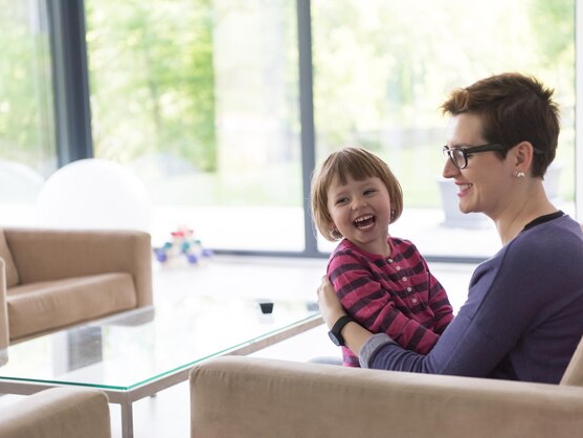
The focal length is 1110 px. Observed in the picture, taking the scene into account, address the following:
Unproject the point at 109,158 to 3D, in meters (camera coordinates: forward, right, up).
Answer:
(7.57, -1.25, 0.41)

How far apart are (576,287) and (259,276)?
15.8ft

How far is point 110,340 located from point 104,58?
13.7 feet

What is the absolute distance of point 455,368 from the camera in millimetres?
1908

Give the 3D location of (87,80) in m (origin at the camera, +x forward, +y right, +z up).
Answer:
(7.52, -1.39, 0.95)

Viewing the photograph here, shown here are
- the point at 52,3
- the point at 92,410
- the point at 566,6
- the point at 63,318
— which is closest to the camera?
the point at 92,410

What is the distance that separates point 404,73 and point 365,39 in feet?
1.06

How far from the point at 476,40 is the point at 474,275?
182 inches

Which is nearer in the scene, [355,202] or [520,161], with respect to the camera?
[520,161]

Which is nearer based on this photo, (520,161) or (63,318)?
(520,161)

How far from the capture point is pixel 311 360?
264 centimetres

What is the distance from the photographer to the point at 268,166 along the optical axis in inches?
281

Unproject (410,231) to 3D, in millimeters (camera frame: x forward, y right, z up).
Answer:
(6783, 731, -74)

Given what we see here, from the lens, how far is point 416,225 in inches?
266

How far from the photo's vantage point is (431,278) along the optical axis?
2477 mm

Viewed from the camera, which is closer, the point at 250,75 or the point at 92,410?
the point at 92,410

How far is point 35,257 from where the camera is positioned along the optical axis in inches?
187

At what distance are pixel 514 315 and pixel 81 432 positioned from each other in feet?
2.40

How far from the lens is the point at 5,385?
119 inches

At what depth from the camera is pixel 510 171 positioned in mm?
1989

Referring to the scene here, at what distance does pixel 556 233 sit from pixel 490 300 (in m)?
0.17

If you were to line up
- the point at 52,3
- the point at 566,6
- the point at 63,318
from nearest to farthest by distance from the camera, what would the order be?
the point at 63,318
the point at 566,6
the point at 52,3

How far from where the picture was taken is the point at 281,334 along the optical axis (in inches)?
142
